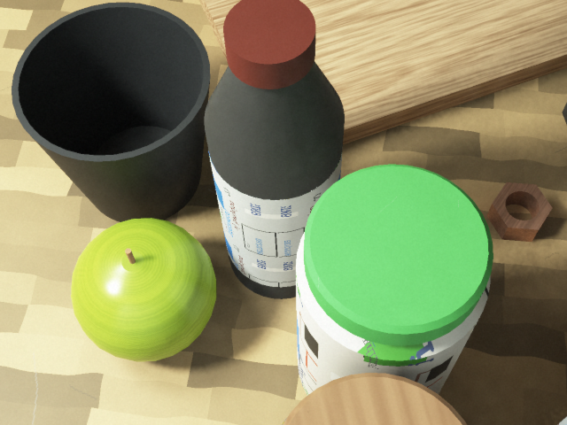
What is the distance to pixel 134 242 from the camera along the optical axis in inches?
13.62

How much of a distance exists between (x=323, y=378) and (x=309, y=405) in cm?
5.5

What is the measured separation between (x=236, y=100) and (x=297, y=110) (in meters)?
0.021

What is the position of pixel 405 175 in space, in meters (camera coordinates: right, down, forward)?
(0.042, -0.013, 0.277)

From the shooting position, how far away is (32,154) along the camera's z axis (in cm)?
43.8

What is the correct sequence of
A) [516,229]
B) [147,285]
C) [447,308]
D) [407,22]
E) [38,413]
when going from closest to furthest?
[447,308] < [147,285] < [38,413] < [516,229] < [407,22]

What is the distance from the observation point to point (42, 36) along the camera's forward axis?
370 millimetres

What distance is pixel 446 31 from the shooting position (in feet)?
1.491

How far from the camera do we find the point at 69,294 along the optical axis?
1.308 feet

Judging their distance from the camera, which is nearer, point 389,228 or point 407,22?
point 389,228

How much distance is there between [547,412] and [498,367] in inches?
1.14

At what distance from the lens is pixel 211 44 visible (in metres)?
0.471

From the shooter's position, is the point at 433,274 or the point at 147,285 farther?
the point at 147,285

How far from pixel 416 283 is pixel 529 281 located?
0.160m

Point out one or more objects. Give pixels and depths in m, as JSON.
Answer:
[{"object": "nut", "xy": [524, 199], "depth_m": 0.411}, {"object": "cup", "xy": [119, 105], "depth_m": 0.425}]

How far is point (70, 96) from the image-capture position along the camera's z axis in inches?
15.74

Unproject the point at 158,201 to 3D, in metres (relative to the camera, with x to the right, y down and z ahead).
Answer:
(-0.061, -0.005, 0.392)

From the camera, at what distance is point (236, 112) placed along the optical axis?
281 mm
